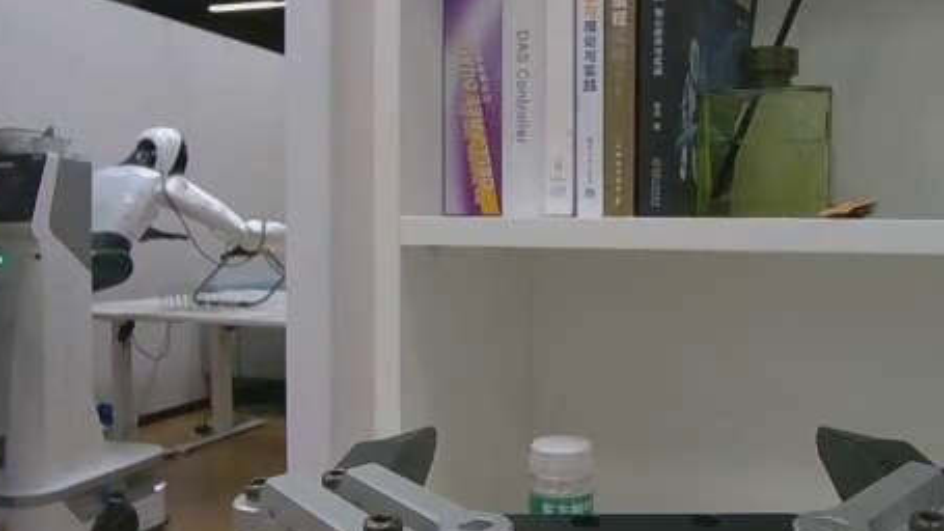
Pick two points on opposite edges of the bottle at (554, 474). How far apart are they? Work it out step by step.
True size ~ 3.7 cm
Edge pixels: (532, 474), (592, 474)
Size in the image = 592 - 532 = 60 px
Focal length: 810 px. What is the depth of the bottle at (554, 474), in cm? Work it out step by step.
Depth = focal length * true size / size in the image = 810 * 3.7 / 60 = 50.0 cm
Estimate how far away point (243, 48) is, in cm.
475.9
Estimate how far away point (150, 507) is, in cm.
270.9
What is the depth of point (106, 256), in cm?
261.6
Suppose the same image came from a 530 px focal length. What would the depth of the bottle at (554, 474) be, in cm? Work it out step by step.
Depth = focal length * true size / size in the image = 530 * 3.7 / 60 = 32.7 cm
